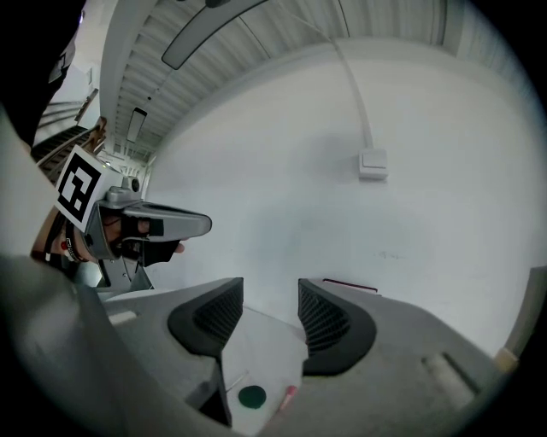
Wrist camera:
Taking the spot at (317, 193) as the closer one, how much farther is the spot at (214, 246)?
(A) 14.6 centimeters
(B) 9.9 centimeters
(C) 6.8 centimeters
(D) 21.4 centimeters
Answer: (D)
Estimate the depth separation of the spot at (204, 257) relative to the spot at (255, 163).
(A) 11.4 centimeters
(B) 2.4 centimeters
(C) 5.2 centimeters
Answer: (A)
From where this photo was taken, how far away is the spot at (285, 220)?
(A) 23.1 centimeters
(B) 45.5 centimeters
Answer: (B)
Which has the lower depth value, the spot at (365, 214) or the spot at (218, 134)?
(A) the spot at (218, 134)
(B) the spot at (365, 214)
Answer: (B)
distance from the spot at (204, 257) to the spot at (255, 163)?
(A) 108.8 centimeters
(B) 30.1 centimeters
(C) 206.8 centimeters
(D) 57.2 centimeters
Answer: (D)
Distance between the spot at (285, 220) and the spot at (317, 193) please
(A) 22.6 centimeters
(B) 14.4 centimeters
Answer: (B)
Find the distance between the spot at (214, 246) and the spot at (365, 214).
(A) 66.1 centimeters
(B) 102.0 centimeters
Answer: (A)
